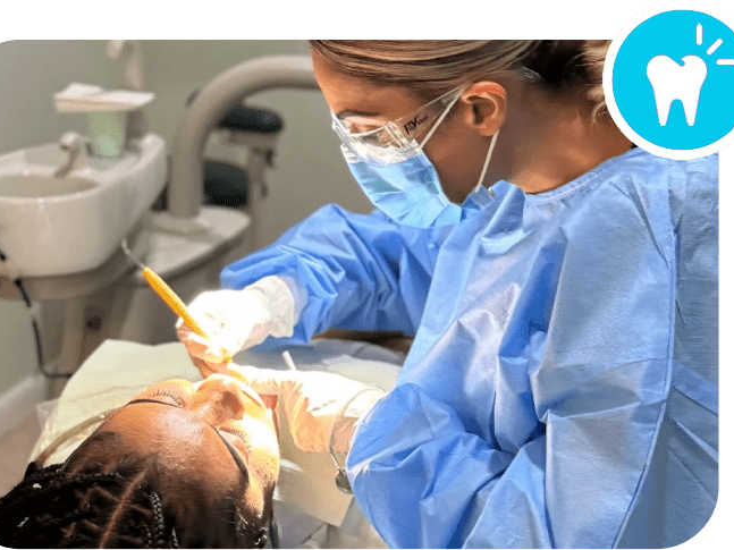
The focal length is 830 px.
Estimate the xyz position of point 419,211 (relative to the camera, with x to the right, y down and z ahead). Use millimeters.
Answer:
(89, -108, 1410)

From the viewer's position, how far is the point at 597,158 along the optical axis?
4.17 feet

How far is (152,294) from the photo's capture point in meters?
1.49

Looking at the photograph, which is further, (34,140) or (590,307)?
(34,140)

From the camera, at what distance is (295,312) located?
1559mm

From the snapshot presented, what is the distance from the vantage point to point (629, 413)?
45.6 inches

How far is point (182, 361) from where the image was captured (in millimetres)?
1500

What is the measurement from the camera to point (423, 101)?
1.29 meters

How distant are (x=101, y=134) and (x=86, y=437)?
0.55 meters

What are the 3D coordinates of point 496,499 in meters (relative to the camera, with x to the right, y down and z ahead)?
(0.19, 0.32, 1.19)

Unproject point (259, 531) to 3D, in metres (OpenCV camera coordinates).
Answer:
(-0.17, 0.40, 1.31)

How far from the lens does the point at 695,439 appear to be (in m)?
1.23

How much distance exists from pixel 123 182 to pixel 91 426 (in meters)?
0.44

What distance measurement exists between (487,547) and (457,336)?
331 millimetres

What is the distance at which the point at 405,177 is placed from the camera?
4.47 ft

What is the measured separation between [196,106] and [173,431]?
576mm

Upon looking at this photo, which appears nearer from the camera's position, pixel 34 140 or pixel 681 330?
pixel 681 330

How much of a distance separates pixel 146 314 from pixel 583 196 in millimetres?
790

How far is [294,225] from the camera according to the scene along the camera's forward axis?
1547mm

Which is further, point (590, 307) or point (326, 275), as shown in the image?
point (326, 275)

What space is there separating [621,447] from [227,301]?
2.34 ft
